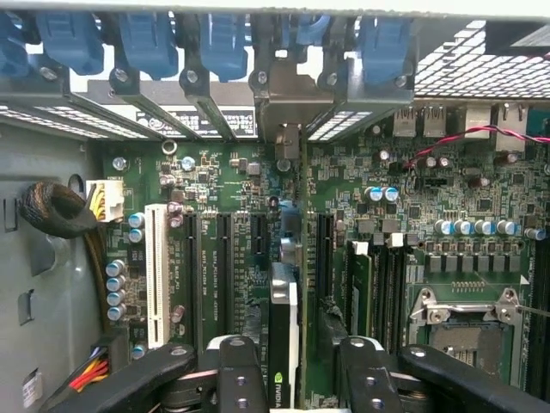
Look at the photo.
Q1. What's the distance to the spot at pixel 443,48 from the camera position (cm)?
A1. 11.1cm

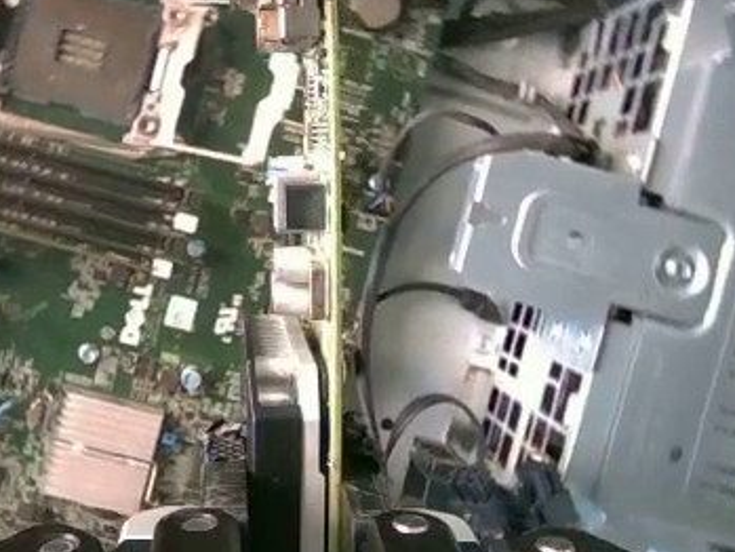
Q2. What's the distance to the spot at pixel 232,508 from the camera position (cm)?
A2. 12.4cm

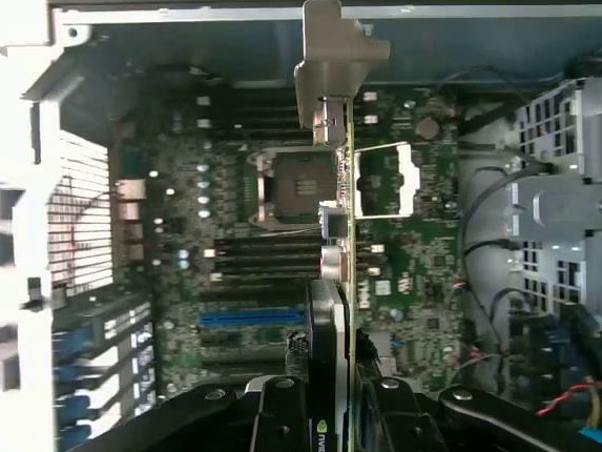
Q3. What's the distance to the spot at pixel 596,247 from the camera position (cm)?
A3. 30.3cm

